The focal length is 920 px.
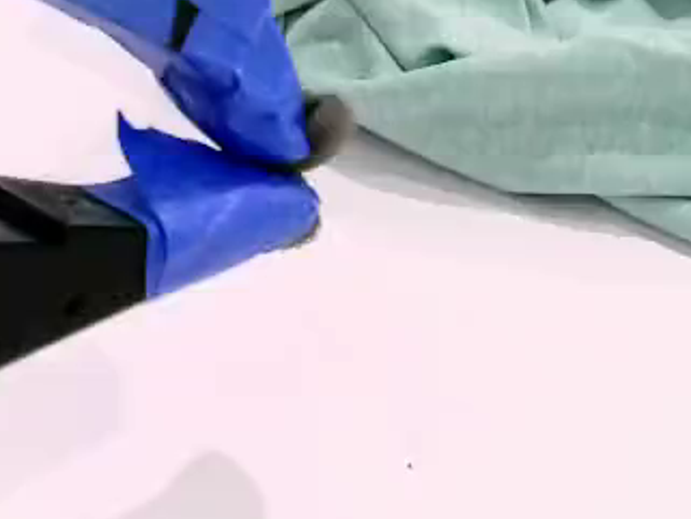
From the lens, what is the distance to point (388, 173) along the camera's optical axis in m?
0.267

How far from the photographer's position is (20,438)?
0.648 ft

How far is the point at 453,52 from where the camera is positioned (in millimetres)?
266

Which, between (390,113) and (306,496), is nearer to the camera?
(306,496)

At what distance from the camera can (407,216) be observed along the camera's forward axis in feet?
0.831

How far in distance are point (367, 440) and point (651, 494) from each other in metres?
0.058

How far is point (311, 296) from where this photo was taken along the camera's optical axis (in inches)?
9.00

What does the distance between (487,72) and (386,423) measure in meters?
0.109

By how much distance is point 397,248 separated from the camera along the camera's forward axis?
0.797 feet

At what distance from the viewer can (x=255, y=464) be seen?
7.54 inches

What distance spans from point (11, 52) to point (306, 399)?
0.614ft

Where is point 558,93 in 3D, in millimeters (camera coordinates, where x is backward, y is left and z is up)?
(-244, -58, 49)

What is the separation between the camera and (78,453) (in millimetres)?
195

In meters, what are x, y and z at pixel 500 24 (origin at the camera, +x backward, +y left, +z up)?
(-0.286, -0.049, 0.082)

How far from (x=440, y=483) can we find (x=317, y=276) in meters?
0.069

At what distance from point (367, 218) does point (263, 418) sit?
7.5 centimetres

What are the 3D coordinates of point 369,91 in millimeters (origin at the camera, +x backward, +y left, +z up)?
(-260, -7, 53)

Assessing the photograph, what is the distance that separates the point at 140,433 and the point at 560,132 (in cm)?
13.8

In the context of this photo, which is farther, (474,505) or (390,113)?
(390,113)

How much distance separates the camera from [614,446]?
19.6cm
